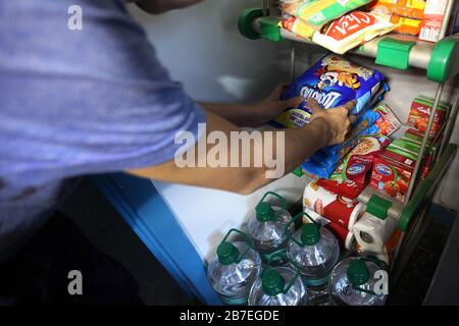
Taking the red and white package near x=352, y=31 as the reference, point x=417, y=277 is farther away by 44 cm.
Taking the juice box near x=392, y=173 as the reference, the plastic water bottle near x=314, y=259 is farther away by 25 cm.
Taking point x=47, y=15 as the reference, the snack chip bag on shelf near x=330, y=89 is farther away by 46 cm.
In camera coordinates, point x=26, y=66 has a depth of 57 cm.
The depth of point x=62, y=59 is 57 cm.
The 3D distance between the plastic water bottle near x=314, y=259 and point x=47, y=15 comes to 99 cm.
